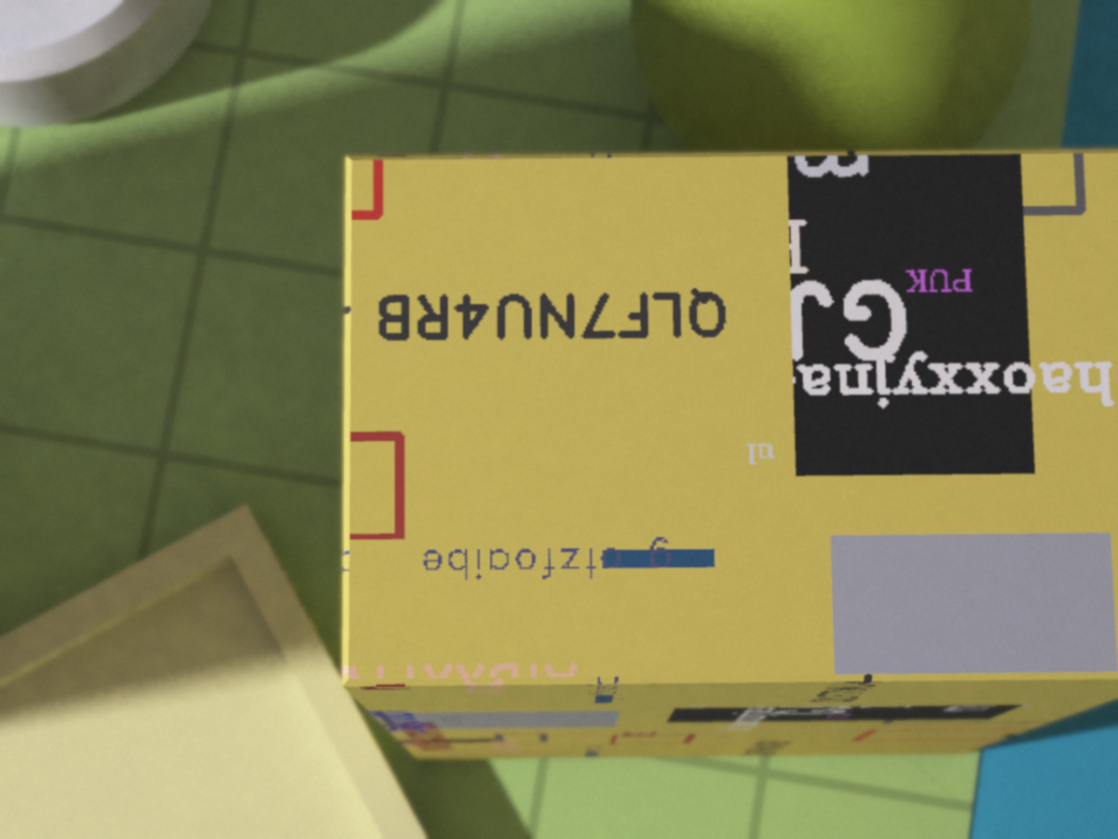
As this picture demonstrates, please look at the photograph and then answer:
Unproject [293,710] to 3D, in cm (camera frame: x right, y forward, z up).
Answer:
(-4.8, 45.8, -5.3)

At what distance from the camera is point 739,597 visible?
30.1cm

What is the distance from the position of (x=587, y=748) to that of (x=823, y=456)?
0.14 metres

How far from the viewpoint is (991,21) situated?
428 mm

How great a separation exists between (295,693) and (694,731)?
99mm

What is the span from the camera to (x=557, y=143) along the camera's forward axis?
0.48 m

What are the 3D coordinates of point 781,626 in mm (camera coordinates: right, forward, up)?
(26, 300, -25)

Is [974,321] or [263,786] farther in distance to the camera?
[263,786]

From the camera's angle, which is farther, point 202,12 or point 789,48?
point 202,12

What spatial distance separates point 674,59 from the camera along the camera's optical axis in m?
0.43

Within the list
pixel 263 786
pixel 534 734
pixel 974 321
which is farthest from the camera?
pixel 263 786

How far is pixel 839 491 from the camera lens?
0.30 m

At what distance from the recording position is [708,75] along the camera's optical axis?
429 millimetres

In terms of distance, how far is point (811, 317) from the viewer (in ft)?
1.01

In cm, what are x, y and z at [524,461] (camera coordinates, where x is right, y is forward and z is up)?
(-0.4, 30.4, -0.5)

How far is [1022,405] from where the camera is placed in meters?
0.30

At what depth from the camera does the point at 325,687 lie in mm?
452

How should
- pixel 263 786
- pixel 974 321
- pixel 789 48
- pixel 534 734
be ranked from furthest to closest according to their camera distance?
pixel 263 786 > pixel 789 48 > pixel 534 734 > pixel 974 321

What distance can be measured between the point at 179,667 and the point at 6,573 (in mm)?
37

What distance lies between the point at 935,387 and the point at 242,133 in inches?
8.33

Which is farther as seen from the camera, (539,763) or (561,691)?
(539,763)

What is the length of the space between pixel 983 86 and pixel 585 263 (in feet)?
0.48

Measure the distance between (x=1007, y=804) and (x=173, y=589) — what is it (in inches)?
6.16
